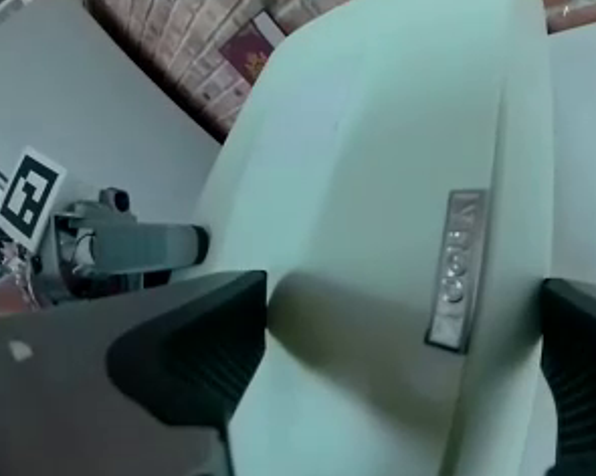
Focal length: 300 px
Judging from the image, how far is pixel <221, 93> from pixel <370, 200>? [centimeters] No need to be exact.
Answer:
About 88 cm apart.
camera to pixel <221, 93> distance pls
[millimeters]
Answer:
Its depth is about 833 mm.
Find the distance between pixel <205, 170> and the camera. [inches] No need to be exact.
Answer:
39 in or so.
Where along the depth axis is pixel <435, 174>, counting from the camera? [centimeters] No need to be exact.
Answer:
Close to 7 cm.
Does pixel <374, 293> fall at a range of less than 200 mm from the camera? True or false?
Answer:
true
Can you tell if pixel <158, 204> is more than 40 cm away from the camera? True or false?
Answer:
true
